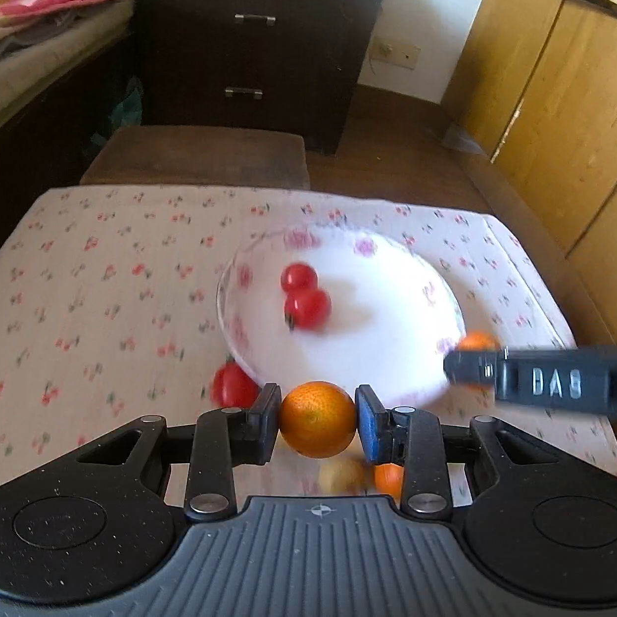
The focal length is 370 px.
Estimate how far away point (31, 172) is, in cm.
35.5
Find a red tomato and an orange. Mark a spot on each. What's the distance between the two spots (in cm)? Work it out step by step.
Red tomato: at (306, 309), depth ≈ 25.8 cm
Orange: at (317, 419), depth ≈ 13.1 cm
Offset across the image ≈ 4.1 cm
Depth offset = 25.8 − 13.1 = 12.7 cm
Total distance = √(offset across the image² + depth offset²) = √(4.1² + 12.7²) = 13.3 cm
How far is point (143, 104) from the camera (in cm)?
74.6
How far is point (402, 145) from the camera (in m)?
1.142
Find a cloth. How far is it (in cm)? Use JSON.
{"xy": [86, 329], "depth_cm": 23.6}
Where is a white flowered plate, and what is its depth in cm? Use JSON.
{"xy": [391, 327], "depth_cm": 29.3}
